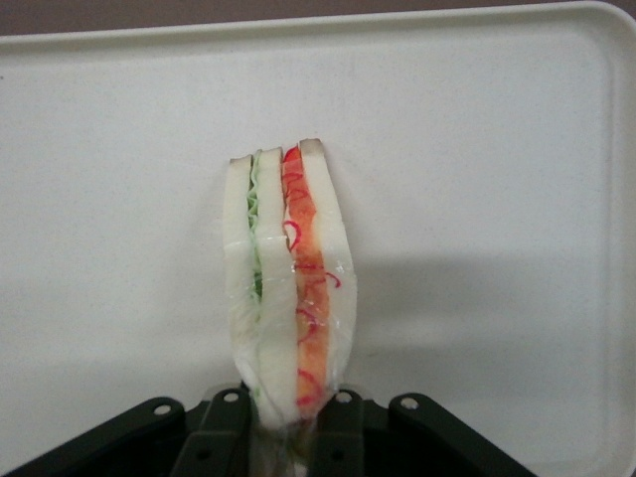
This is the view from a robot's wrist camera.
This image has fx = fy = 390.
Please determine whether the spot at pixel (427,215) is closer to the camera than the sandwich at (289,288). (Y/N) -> N
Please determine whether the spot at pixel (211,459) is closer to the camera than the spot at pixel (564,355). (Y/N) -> Y
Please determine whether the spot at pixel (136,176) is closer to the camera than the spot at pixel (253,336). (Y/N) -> N
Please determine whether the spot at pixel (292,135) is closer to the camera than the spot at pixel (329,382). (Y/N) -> N
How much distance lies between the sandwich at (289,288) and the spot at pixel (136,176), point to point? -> approximately 117 mm
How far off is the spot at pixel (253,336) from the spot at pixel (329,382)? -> approximately 29 mm
